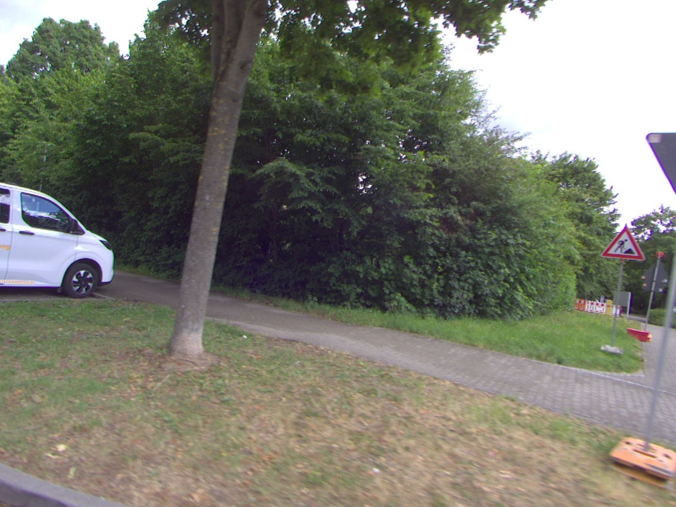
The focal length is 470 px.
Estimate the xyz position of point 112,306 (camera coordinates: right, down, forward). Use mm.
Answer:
(-4328, 971, 8731)

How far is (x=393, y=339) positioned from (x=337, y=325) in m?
1.74

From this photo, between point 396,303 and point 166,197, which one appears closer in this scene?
point 396,303

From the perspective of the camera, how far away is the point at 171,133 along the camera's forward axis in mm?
13201

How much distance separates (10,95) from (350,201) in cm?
1959

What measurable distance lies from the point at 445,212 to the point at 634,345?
6.84 m

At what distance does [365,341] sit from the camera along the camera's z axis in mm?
8099

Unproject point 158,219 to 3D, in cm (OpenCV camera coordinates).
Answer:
(-602, -111, 1537)

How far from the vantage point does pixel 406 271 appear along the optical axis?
12224mm

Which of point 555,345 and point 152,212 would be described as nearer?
point 555,345

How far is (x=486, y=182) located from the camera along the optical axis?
481 inches

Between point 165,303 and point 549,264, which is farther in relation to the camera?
point 549,264

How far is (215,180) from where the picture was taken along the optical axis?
5.03m

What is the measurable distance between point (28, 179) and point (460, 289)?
59.3ft

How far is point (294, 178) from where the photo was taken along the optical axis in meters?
10.1

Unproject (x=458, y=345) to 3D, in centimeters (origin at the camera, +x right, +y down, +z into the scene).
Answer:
(225, 166, 891)

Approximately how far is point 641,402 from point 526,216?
6.34 m

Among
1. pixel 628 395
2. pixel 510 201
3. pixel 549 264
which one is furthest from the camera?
pixel 549 264

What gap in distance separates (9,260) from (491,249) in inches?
414

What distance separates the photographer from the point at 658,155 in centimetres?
455

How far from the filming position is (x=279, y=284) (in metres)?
13.4

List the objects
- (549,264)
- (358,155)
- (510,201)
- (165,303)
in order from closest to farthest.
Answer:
(165,303) < (358,155) < (510,201) < (549,264)

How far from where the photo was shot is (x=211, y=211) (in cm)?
502
